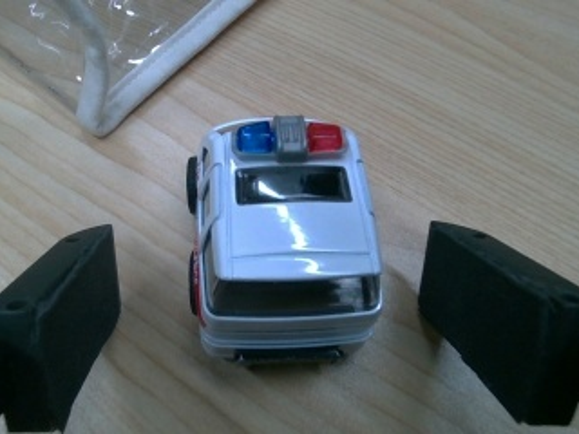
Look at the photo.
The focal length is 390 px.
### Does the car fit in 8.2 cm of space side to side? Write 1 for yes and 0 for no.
1

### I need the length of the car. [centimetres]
Roughly 5.4 cm at its longest.

